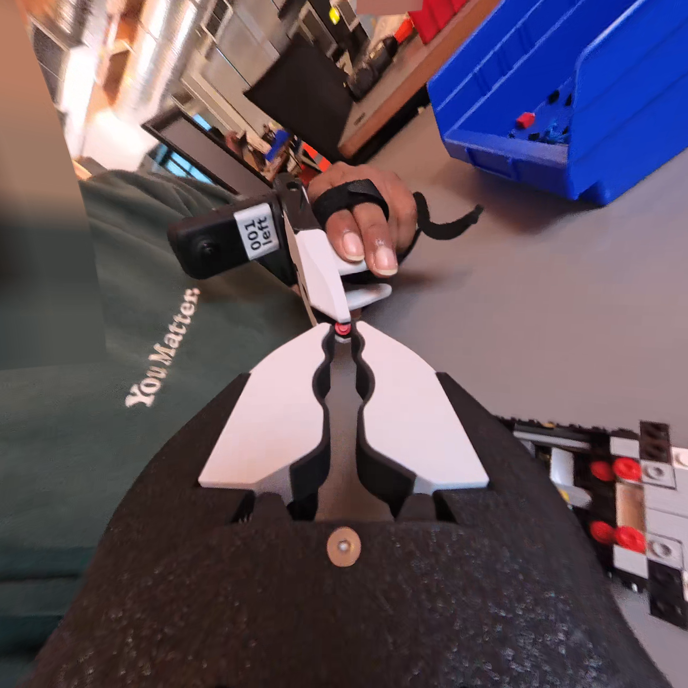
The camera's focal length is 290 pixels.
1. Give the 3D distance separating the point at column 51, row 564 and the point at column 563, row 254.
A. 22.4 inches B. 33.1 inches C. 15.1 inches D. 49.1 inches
C
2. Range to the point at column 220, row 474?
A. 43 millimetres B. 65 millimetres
B
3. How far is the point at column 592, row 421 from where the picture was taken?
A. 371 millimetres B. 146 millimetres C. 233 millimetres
B
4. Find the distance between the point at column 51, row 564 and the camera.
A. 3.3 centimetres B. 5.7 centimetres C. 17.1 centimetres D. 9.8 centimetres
C
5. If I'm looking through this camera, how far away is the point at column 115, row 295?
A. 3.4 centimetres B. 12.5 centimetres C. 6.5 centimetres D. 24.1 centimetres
D
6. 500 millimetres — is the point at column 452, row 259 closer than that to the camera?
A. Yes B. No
A
